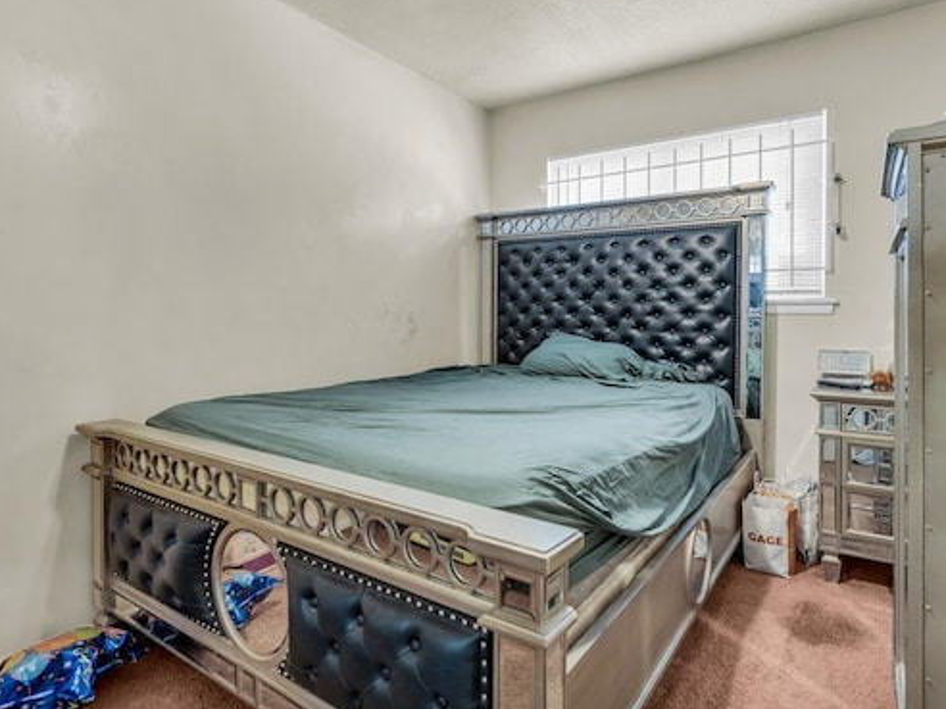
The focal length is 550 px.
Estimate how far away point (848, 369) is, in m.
2.605
